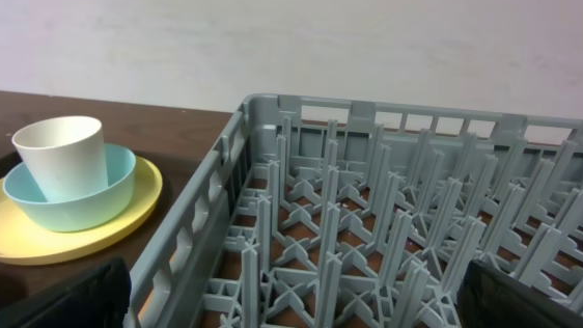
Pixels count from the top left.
Q1. If one sentence says the cup is not left of centre and another says the cup is not right of centre, which sentence is wrong, the second or the first?
[A] the second
[B] the first
A1. B

Q2. Would lifting the cup straight up in the picture leave it on the right side of the image?
[A] no
[B] yes
A2. A

Q3. Hit the bowl at pixel (70, 216) sideways toward the nearest side edge of the frame. Which way is that, left or right?
[A] left
[B] right
A3. A

